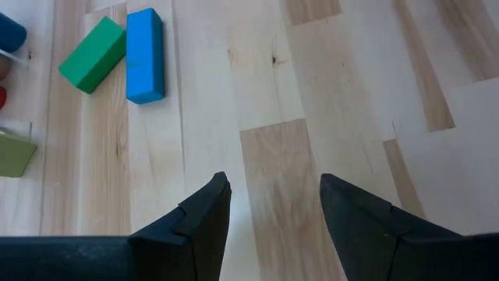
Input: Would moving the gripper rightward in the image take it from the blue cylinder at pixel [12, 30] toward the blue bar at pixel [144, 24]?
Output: yes
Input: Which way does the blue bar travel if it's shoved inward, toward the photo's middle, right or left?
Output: right
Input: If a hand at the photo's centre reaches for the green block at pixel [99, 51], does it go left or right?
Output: left
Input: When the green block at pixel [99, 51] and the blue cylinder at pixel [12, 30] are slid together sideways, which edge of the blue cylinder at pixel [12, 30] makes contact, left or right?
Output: right
